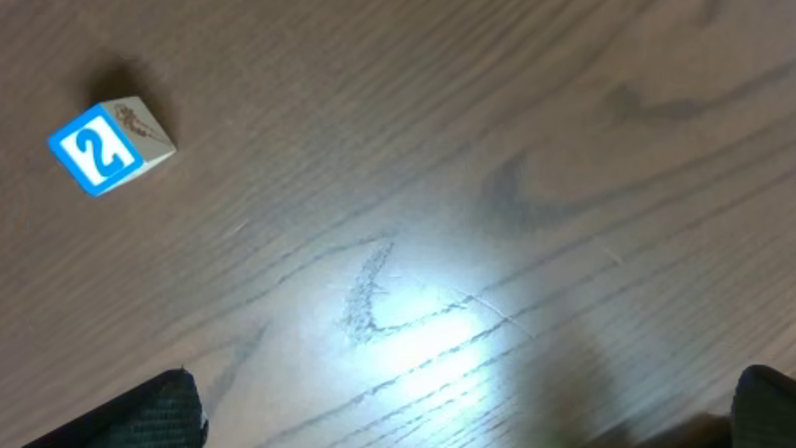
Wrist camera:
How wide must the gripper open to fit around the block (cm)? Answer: 4.0
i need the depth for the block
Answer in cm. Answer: 22.5
